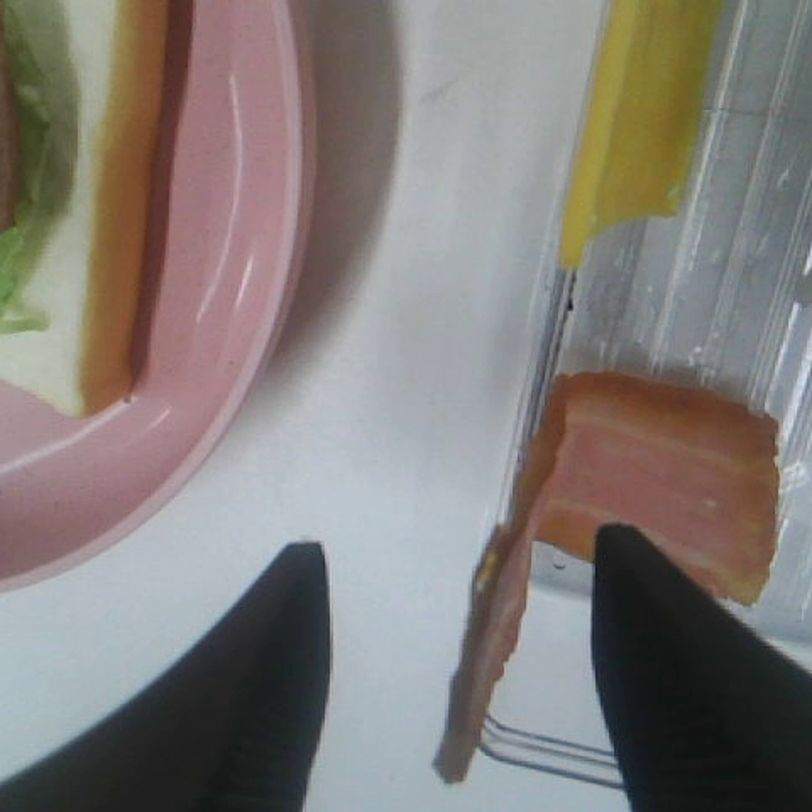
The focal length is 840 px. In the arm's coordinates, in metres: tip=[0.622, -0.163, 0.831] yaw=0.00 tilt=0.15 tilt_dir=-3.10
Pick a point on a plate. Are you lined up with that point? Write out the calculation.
Plate: at (17, 489)
Spot straight below the gripper: (514, 412)
Offset right in the image ≈ -0.117 m
Offset up in the image ≈ -0.023 m
Image right, in the arm's axes = (cos(yaw), sin(yaw)) = (cos(0.00), sin(0.00)) = (1.000, 0.000)
Image up, in the arm's axes = (-sin(yaw), cos(yaw)) = (0.000, 1.000)
Move = offset right * image right + offset up * image up = -0.117 * (1.000, 0.000) + (-0.023) * (0.000, 1.000) = (-0.117, -0.023) m
Target = tip + move = (0.622, -0.163) + (-0.117, -0.023) = (0.505, -0.186) m
Length of the move = sqrt((-0.117)^2 + (-0.023)^2) = 0.119 m
Lined up (within 0.02 m)? 0.119 >= 0.02, so no
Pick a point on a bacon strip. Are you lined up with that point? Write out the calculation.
Bacon strip: at (660, 457)
Spot straight below the gripper: (514, 412)
Offset right in the image ≈ 0.032 m
Offset up in the image ≈ -0.002 m
Image right, in the arm's axes = (cos(yaw), sin(yaw)) = (cos(0.00), sin(0.00)) = (1.000, 0.000)
Image up, in the arm's axes = (-sin(yaw), cos(yaw)) = (0.000, 1.000)
Move = offset right * image right + offset up * image up = 0.032 * (1.000, 0.000) + (-0.002) * (0.000, 1.000) = (0.032, -0.002) m
Target = tip + move = (0.622, -0.163) + (0.032, -0.002) = (0.654, -0.165) m
Length of the move = sqrt(0.032^2 + (-0.002)^2) = 0.032 m
Lined up (within 0.02 m)? 0.032 >= 0.02, so no
